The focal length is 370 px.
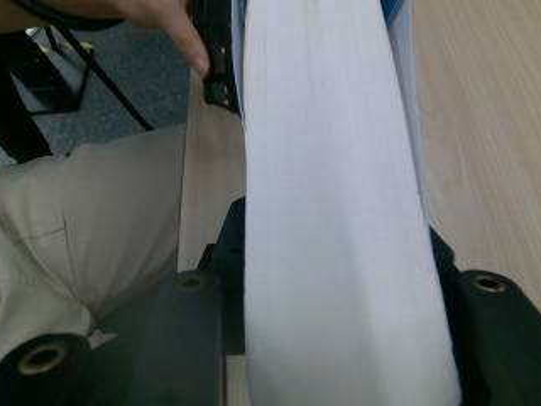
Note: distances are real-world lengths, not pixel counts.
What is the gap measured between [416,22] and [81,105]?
3.965ft

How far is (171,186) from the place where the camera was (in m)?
0.422

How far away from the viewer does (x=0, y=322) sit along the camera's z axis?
12.90 inches

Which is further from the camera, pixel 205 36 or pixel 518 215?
pixel 518 215

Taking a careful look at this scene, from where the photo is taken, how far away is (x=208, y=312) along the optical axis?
0.067 m

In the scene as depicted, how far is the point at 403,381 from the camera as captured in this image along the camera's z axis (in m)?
0.062

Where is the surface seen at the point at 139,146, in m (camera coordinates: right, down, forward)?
(-0.153, -0.067, 0.438)

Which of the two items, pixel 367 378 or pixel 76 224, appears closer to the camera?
pixel 367 378

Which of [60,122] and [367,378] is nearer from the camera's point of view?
[367,378]

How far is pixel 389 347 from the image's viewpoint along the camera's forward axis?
6.4cm

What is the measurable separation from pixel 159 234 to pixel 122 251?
0.043 metres

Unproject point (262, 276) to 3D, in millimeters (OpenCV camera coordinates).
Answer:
(-1, 14, 71)

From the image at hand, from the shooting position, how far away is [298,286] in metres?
0.070

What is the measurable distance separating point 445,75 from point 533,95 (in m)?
0.089

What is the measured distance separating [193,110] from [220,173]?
8.6 centimetres

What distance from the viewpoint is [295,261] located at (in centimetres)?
7.2

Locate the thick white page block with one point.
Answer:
(327, 195)

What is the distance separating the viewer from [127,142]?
44.5 centimetres
